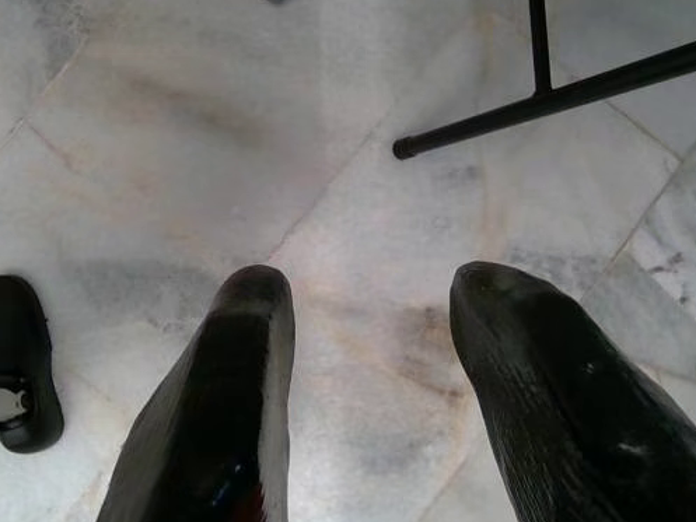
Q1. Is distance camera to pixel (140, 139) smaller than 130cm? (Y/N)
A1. Y

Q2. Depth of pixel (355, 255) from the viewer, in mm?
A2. 663mm

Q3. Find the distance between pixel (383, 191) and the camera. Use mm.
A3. 668mm

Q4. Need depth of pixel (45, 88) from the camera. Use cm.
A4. 62.8cm

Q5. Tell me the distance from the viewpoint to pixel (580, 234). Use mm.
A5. 698mm

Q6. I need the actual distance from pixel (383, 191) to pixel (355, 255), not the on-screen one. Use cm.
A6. 8.2cm

